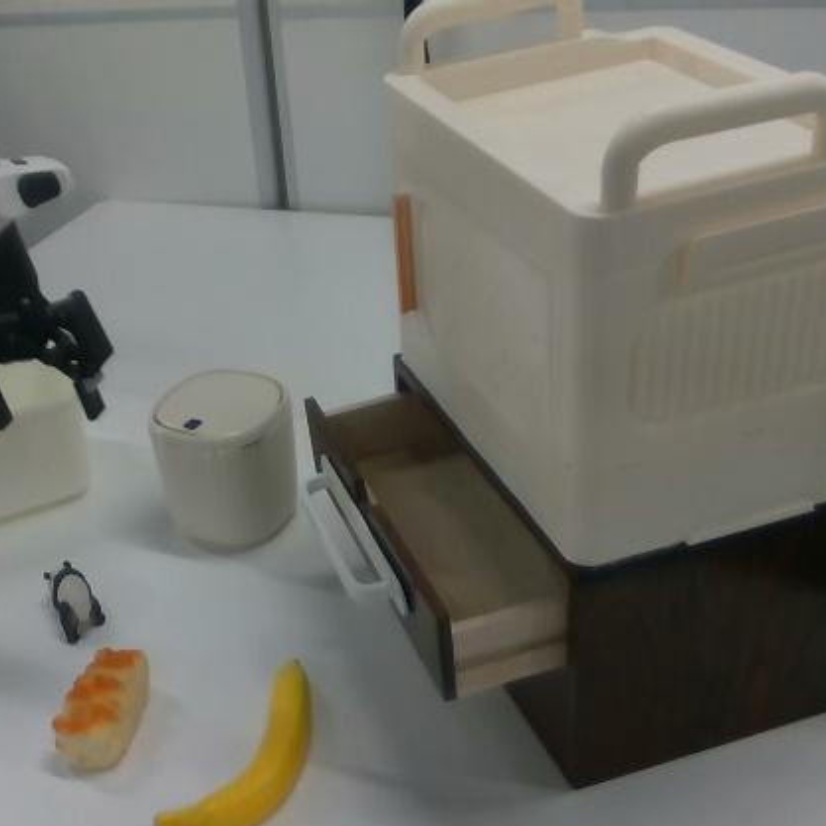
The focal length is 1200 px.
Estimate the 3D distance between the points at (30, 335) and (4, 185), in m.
0.118
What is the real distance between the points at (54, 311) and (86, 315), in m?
0.024
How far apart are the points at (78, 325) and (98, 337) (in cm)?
2.9
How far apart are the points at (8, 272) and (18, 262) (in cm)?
1.3
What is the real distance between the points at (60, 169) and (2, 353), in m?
0.153
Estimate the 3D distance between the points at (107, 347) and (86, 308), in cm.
3.6
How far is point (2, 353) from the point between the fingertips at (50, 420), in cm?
7.2
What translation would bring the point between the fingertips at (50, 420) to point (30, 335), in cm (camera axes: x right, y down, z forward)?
-0.6, -6.3, -6.0
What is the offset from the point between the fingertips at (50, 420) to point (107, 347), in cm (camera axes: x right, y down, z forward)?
5.3, -5.5, -5.1
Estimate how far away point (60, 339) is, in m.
0.950
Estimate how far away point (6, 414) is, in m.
1.006
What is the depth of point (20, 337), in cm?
92.1
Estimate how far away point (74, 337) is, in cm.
91.5
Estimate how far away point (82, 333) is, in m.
0.911
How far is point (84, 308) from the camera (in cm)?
91.7
